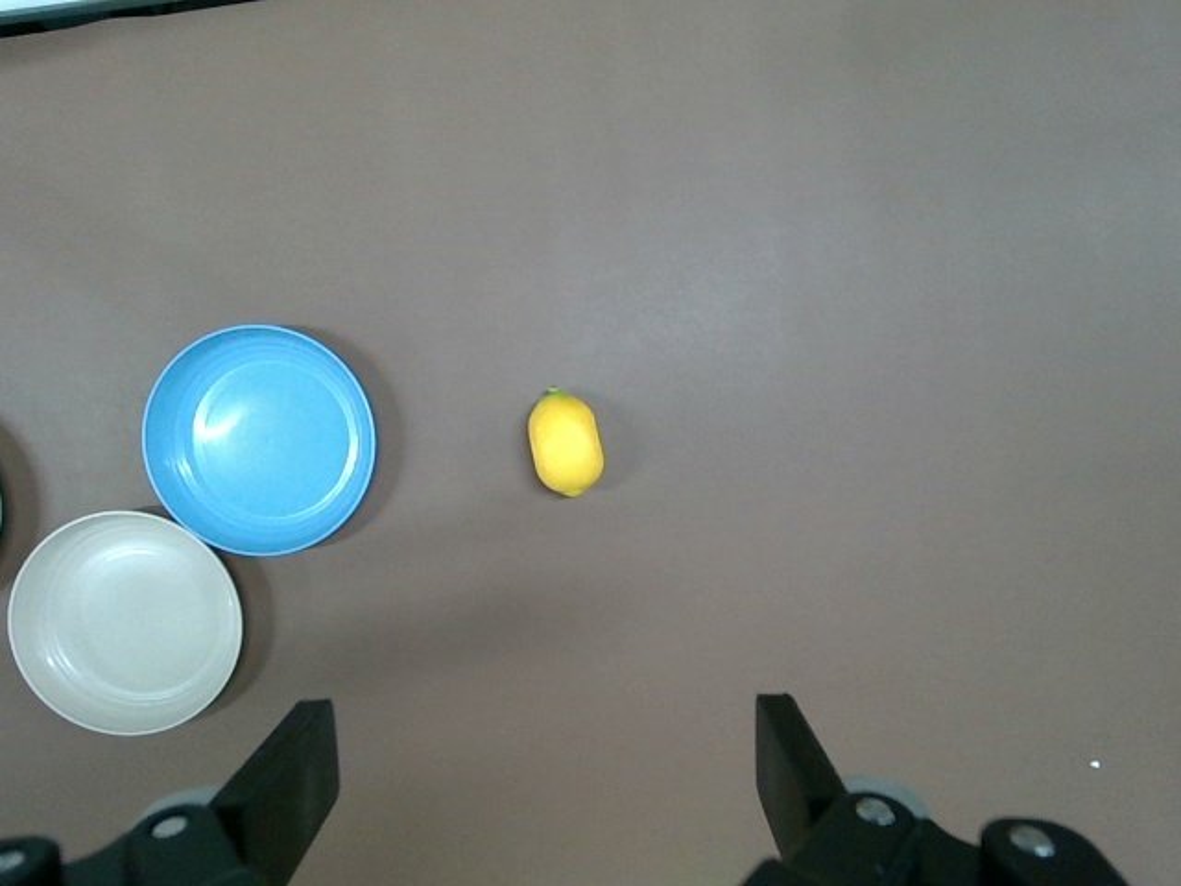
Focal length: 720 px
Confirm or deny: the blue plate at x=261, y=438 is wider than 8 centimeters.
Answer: Yes
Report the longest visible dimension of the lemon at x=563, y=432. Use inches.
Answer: My estimate is 3.7 inches.
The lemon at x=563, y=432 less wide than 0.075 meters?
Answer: Yes
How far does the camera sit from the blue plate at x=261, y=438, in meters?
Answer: Around 0.622 meters.
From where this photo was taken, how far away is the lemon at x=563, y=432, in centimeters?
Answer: About 58.1 centimeters from the camera.
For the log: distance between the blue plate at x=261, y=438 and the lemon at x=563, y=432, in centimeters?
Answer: About 27.0 centimeters apart.
